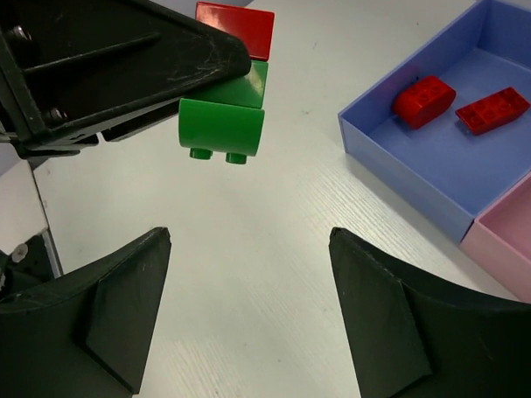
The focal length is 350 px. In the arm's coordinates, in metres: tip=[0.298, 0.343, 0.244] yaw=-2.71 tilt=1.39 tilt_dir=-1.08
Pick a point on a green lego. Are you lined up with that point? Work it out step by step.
Green lego: at (211, 127)
Spot straight below the gripper: (322, 321)
Error right in the image ~ -0.003 m
Error up in the image ~ 0.030 m
Image right, in the arm's axes = (cos(yaw), sin(yaw)) = (cos(-2.71), sin(-2.71)) = (-0.908, -0.418)
Image up, in the arm's axes = (-sin(yaw), cos(yaw)) = (0.418, -0.908)
Move = error right * image right + error up * image up = -0.003 * (-0.908, -0.418) + 0.030 * (0.418, -0.908) = (0.015, -0.026) m
Goal = tip + move = (0.298, 0.343) + (0.015, -0.026) = (0.313, 0.317) m
Distance to move = sqrt(0.015**2 + (-0.026)**2) = 0.030 m
Lined up (within 0.02 m)? 0.030 >= 0.02, so no
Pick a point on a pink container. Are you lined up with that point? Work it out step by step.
Pink container: at (497, 242)
Spot straight below the gripper: (322, 321)
Error right in the image ~ 0.153 m
Error up in the image ~ 0.042 m
Image right, in the arm's axes = (cos(yaw), sin(yaw)) = (cos(-2.71), sin(-2.71)) = (-0.908, -0.418)
Image up, in the arm's axes = (-sin(yaw), cos(yaw)) = (0.418, -0.908)
Move = error right * image right + error up * image up = 0.153 * (-0.908, -0.418) + 0.042 * (0.418, -0.908) = (-0.121, -0.102) m
Goal = tip + move = (0.298, 0.343) + (-0.121, -0.102) = (0.177, 0.241) m
Distance to move = sqrt((-0.121)**2 + (-0.102)**2) = 0.158 m
Lined up (within 0.02 m)? 0.158 >= 0.02, so no
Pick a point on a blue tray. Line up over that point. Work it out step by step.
Blue tray: at (450, 171)
Spot straight below the gripper: (322, 321)
Error right in the image ~ 0.155 m
Error up in the image ~ 0.148 m
Image right, in the arm's axes = (cos(yaw), sin(yaw)) = (cos(-2.71), sin(-2.71)) = (-0.908, -0.418)
Image up, in the arm's axes = (-sin(yaw), cos(yaw)) = (0.418, -0.908)
Move = error right * image right + error up * image up = 0.155 * (-0.908, -0.418) + 0.148 * (0.418, -0.908) = (-0.079, -0.199) m
Goal = tip + move = (0.298, 0.343) + (-0.079, -0.199) = (0.219, 0.144) m
Distance to move = sqrt((-0.079)**2 + (-0.199)**2) = 0.214 m
Lined up before the move (within 0.02 m)? 0.214 >= 0.02, so no
